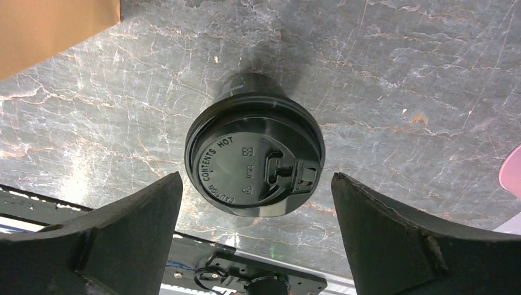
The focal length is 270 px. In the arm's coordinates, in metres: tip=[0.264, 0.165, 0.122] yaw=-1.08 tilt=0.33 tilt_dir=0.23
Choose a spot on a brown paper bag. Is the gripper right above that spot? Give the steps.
Brown paper bag: pixel (44, 26)
Going straight down, the gripper lands at: (255, 169)
Gap right in the image ≈ -0.093 m
Gap up in the image ≈ 0.078 m
Image right, in the arm's axes = (cos(yaw), sin(yaw)) = (cos(-1.08), sin(-1.08)) = (0.471, -0.882)
Image up, in the arm's axes = (-sin(yaw), cos(yaw)) = (0.882, 0.471)
Move = gap right · image right + gap up · image up = -0.093 · (0.471, -0.882) + 0.078 · (0.882, 0.471) = (0.025, 0.119) m
Goal = tip + move = (0.264, 0.165) + (0.025, 0.119) = (0.289, 0.284) m
Length of the move = √(0.025² + 0.119²) = 0.122 m
Lined up (within 0.02 m)? 0.122 ≥ 0.02, so no
